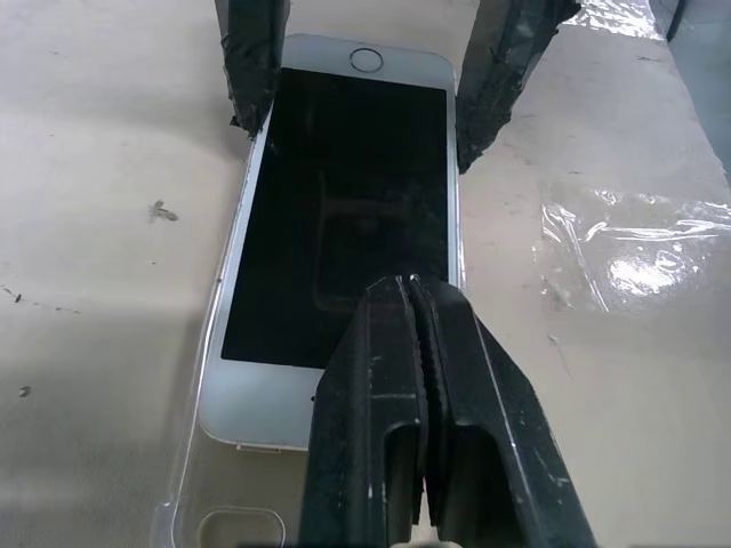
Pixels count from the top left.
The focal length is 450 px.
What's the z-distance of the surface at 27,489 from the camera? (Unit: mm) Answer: 84mm from the camera.
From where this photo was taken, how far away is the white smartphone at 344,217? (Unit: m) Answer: Close to 0.112m.
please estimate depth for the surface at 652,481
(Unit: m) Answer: It's about 0.092m away.
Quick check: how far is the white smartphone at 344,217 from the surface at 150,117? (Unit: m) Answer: Estimated: 0.072m.
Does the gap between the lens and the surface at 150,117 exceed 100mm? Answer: yes
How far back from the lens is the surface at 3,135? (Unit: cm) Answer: Looks like 12.6cm.
